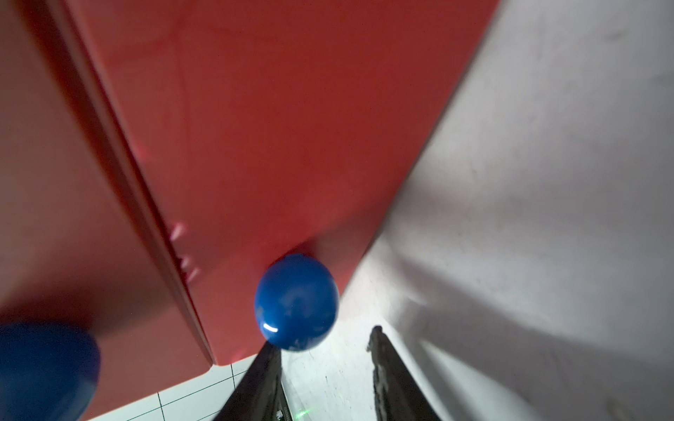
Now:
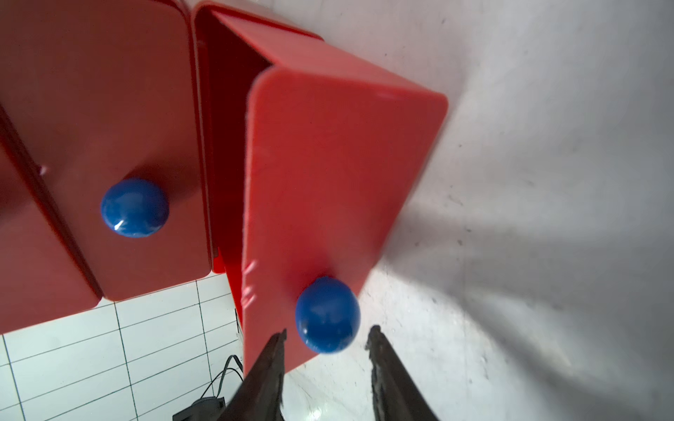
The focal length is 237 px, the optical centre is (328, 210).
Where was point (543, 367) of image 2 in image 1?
moved
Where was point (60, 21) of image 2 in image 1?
out of view
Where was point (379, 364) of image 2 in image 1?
on the gripper
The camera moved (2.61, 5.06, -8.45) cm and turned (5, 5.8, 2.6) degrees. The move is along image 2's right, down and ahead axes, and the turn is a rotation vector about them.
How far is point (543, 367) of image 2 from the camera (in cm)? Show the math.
Match in image 1: it moved, so can't triangulate
Depth by eye ≈ 7.5 cm
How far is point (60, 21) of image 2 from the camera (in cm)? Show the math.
Match in image 1: out of view, so can't triangulate
Depth by eye ≈ 8.9 cm
